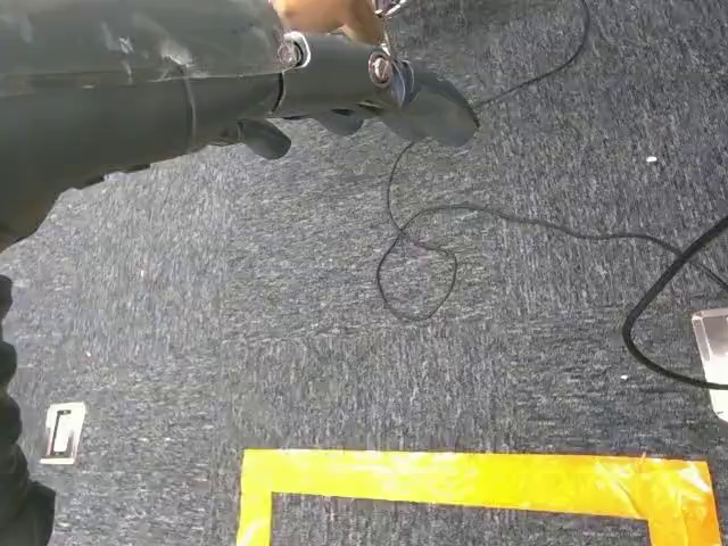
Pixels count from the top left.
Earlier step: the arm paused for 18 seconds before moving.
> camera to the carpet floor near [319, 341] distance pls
about 29.2 in
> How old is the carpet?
Can't tell from the photo.
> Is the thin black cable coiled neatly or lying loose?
It is lying loose in a messy loop.
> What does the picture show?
A dark robotic gripper or arm is above a grey carpet with loose black cables and a strip of yellow-orange tape forming a corner-edged outline.
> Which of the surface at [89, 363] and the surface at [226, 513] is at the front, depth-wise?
the surface at [226, 513]
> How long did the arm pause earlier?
It paused for 18 seconds.
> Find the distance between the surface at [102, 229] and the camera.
about 44.4 in
